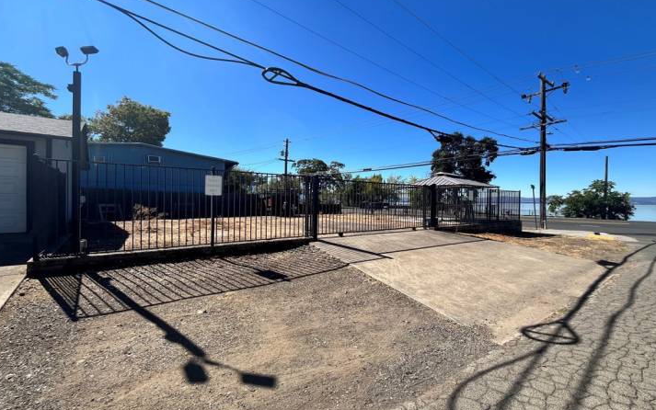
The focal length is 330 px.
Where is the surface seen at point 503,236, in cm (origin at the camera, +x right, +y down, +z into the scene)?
(772, 139, 1401)

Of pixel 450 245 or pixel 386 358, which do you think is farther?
pixel 450 245

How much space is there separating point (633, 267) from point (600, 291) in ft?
11.9

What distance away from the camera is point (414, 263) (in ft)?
24.7

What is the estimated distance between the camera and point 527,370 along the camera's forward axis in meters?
3.22

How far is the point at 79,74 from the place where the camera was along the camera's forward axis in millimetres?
6704

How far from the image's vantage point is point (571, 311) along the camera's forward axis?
512cm

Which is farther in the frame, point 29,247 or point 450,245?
point 450,245

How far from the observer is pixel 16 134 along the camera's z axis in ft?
30.8

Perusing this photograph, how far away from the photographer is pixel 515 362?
11.1 feet

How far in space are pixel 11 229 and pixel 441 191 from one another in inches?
585

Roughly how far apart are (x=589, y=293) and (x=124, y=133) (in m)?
46.7

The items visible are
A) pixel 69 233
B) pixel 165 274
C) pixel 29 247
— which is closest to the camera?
pixel 165 274

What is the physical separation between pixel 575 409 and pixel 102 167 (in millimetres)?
24456

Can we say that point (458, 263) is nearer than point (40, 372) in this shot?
No

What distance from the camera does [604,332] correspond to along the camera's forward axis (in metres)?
4.16

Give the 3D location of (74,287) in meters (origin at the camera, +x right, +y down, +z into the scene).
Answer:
(-3.70, 1.21, 4.98)

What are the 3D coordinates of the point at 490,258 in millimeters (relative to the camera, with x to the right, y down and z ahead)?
(4479, 1476, 8785)

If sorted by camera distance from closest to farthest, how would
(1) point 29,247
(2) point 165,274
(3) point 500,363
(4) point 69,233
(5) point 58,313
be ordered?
(3) point 500,363 < (5) point 58,313 < (2) point 165,274 < (1) point 29,247 < (4) point 69,233

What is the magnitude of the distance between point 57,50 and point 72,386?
22.5 ft

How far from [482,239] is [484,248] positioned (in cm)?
196

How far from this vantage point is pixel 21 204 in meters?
9.65

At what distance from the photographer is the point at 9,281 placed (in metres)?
5.01
